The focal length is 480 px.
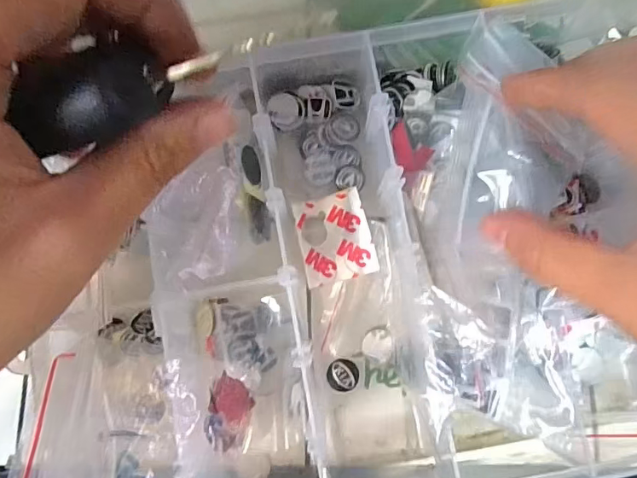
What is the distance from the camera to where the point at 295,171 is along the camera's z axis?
0.684ft

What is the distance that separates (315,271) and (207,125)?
0.09 m

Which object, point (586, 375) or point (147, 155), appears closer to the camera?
point (147, 155)

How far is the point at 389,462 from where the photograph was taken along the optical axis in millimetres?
195

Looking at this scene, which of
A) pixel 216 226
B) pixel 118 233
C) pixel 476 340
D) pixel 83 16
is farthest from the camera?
pixel 216 226

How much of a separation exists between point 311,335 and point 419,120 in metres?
0.10

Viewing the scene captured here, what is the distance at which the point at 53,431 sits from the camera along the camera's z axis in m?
0.17

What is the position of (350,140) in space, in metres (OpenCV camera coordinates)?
(0.014, -0.042, 0.206)

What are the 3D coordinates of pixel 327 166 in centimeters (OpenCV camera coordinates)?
(0.4, -3.2, 20.6)

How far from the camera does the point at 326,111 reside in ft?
0.68

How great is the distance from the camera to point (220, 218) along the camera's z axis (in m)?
0.18

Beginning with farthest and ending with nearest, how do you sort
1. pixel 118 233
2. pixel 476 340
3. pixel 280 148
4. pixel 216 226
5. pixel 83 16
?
pixel 280 148, pixel 216 226, pixel 476 340, pixel 118 233, pixel 83 16

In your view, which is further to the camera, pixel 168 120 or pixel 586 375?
pixel 586 375

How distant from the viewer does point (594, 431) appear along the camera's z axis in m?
0.20

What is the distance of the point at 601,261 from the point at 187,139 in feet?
0.39

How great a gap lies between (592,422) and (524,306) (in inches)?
2.78

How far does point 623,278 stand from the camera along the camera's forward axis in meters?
0.13

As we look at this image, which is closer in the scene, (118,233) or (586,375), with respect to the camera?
(118,233)

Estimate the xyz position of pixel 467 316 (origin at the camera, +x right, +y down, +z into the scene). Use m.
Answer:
(0.049, 0.025, 0.155)

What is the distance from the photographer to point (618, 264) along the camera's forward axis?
13.2cm

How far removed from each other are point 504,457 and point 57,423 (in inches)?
6.57

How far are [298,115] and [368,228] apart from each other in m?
0.06

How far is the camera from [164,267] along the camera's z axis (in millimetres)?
171
